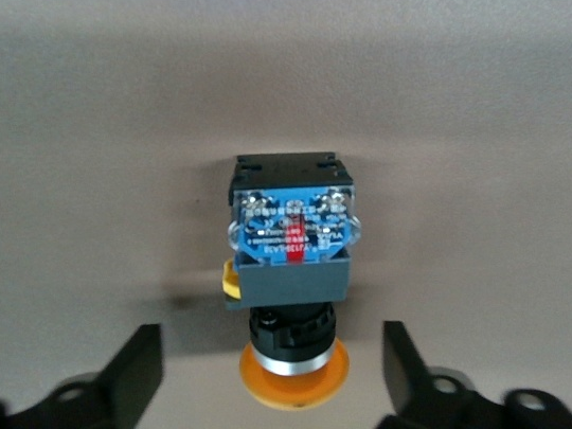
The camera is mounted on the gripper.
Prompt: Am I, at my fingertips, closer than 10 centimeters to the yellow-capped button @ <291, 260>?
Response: yes

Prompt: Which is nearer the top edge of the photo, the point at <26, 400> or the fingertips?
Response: the fingertips

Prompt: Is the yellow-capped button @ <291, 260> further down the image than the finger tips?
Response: no

